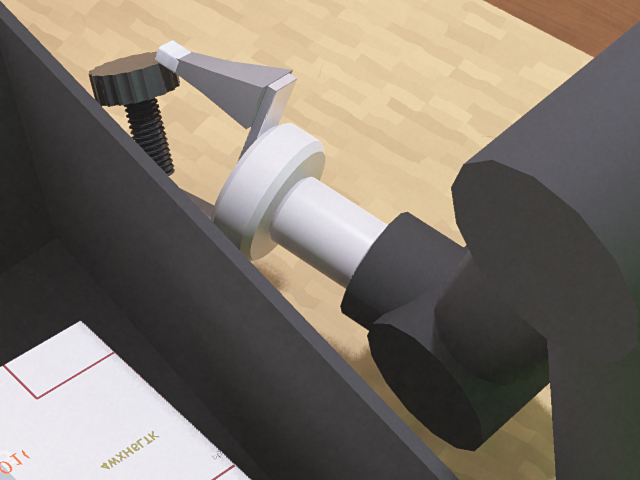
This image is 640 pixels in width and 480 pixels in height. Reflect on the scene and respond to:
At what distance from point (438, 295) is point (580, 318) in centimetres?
26.6

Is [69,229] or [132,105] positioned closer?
[132,105]

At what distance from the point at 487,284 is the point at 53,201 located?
354 millimetres

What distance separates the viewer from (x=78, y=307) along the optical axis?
93.0cm

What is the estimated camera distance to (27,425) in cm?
73.0

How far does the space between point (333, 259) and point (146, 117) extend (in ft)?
0.45

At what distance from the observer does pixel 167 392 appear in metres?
0.90

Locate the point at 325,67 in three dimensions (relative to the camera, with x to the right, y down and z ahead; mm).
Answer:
(4, -115, 1030)

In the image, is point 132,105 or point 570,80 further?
point 132,105

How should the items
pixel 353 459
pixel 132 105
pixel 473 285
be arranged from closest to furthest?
pixel 473 285, pixel 353 459, pixel 132 105

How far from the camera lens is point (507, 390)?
770 millimetres

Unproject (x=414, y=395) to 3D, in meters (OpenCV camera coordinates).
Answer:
(0.049, 0.081, 0.811)

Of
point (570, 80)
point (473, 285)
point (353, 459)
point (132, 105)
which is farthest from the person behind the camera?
point (132, 105)

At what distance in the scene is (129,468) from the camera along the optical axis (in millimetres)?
716

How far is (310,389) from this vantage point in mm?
706

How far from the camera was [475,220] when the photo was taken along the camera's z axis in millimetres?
532

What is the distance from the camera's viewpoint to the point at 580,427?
23.72 inches

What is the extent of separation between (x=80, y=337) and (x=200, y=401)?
0.461 feet

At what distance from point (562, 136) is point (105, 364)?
33.5cm

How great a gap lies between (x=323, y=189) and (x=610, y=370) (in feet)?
0.96

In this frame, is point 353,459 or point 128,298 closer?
point 353,459

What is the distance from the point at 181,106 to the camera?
39.93 inches

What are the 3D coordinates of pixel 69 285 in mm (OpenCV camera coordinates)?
(-152, 28, 938)
